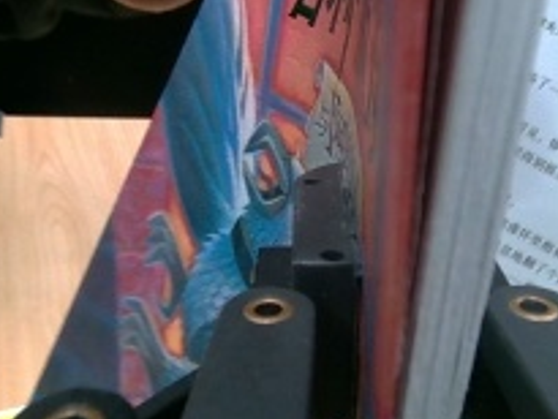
Input: The surface at [164, 170] and the surface at [151, 1]: which of them is farther from the lens?
A: the surface at [164, 170]
B: the surface at [151, 1]
Output: B
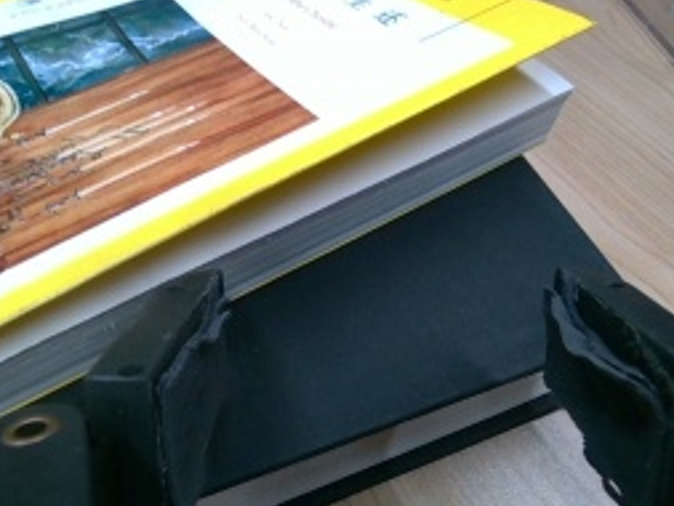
Input: The surface at [606, 38] and the surface at [83, 446]: which of them is farther from the lens?
A: the surface at [83, 446]
B: the surface at [606, 38]
Output: B
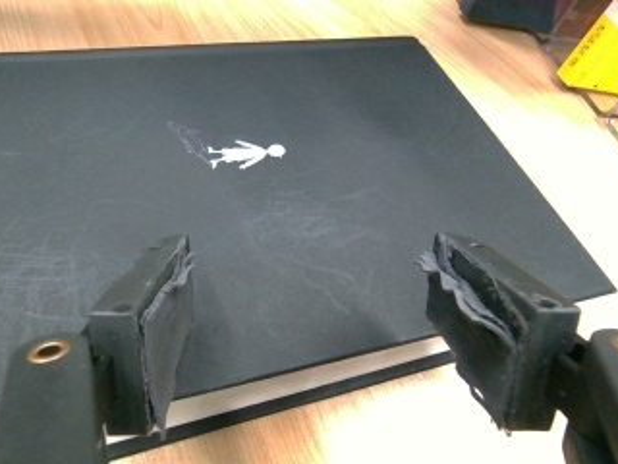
Input: The surface at [362, 43] and the surface at [33, 285]: which of them is farther from the lens?
A: the surface at [362, 43]
B: the surface at [33, 285]
Output: A
